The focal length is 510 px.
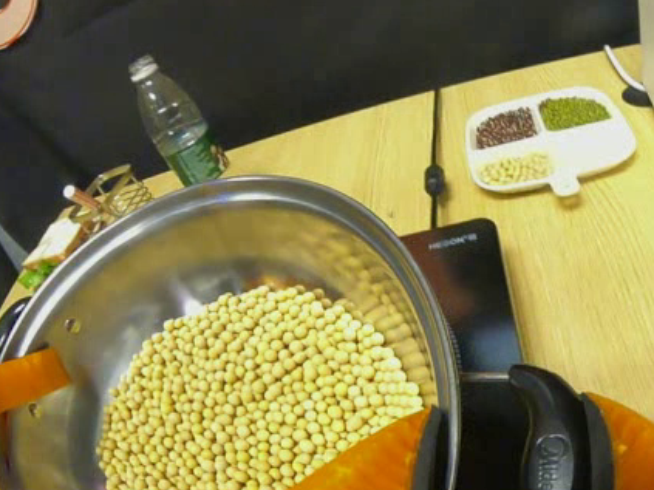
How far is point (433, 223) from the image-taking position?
1.349 ft

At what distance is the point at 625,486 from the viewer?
0.08 meters

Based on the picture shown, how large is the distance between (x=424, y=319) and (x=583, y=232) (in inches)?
8.98

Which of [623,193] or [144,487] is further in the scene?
[623,193]

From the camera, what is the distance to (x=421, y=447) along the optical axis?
0.372ft

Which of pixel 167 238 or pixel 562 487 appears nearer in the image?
pixel 562 487

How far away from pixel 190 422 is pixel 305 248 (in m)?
0.12

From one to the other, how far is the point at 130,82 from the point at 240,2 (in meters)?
0.25

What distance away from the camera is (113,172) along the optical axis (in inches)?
23.80

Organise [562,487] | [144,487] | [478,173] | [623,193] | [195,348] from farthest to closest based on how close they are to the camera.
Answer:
[478,173] > [623,193] > [195,348] > [144,487] > [562,487]

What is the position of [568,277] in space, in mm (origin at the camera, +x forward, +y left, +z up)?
(301, -157, -27)

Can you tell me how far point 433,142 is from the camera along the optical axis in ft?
1.66

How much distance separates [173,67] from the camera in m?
0.72

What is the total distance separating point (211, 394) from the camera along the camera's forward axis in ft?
0.79

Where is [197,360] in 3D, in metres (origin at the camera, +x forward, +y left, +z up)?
(0.261, 0.075, -0.071)

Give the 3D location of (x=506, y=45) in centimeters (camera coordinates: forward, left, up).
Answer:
(60.2, -23.4, 31.3)

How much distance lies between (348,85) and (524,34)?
268mm

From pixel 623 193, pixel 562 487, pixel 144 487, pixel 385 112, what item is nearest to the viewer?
pixel 562 487

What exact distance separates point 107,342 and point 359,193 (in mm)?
310

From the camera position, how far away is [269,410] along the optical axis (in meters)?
0.22

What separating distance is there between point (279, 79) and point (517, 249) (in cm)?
51.1

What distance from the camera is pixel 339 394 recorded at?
210mm

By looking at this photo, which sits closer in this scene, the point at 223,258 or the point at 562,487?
the point at 562,487
